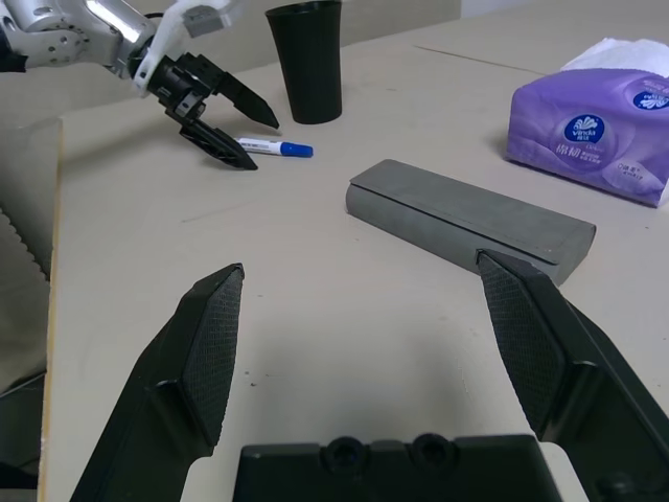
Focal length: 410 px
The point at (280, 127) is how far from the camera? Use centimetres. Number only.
49
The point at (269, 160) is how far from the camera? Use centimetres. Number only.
42
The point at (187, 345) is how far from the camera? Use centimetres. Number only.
9
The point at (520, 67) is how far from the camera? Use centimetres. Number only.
57
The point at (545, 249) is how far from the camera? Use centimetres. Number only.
22
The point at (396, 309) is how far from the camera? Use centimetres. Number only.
24
